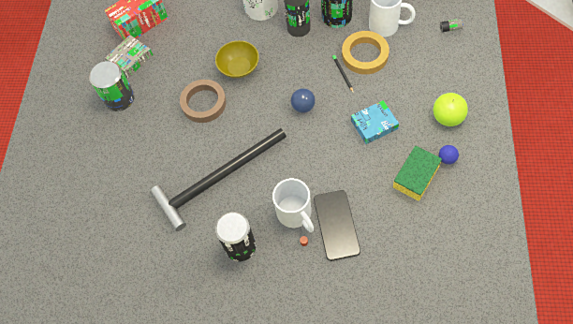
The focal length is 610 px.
Along the viewing direction, how far away is the box seen at (130, 55)?
Answer:
About 1.50 meters.
What distance is the bowl seen at (237, 59) from the camera at?
Answer:
About 1.50 meters.
Less than 2 meters from the camera: is that where pixel (376, 20) is?
Answer:
Yes.
I want to know how far the can seen at (111, 85) is from the camera.
Answer:
About 1.37 meters.
